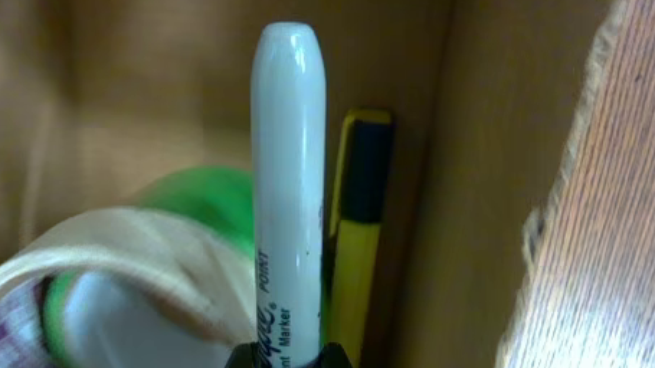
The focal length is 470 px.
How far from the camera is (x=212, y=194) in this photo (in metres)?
0.159

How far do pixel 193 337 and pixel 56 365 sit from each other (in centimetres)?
5.5

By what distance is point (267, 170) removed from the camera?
0.071m

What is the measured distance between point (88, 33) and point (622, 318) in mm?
229

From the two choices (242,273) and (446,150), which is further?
(446,150)

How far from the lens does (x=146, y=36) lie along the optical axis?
160mm

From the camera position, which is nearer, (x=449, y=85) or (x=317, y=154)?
(x=317, y=154)

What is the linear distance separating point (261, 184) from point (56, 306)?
10.8 centimetres

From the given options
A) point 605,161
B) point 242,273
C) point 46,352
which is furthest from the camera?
point 605,161

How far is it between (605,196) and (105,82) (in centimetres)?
18.5

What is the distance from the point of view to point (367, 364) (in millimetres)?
200

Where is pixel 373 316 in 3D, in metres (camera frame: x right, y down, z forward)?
(0.019, 0.055, 0.192)

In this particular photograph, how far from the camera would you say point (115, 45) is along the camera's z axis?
0.532 ft

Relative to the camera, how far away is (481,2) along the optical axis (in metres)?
0.134

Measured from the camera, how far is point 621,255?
180mm

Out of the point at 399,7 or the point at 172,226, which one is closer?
the point at 172,226

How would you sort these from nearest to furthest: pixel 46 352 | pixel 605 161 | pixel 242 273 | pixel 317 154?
pixel 317 154, pixel 242 273, pixel 46 352, pixel 605 161

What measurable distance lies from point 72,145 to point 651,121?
0.673ft

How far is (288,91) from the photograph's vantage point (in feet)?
0.219

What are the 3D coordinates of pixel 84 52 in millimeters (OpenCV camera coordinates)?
(-88, -47, 164)

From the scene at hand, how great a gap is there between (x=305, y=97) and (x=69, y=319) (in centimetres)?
12.4

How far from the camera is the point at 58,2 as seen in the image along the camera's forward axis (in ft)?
0.509

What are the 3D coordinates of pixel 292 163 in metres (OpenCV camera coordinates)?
(-0.005, -0.003, 0.070)
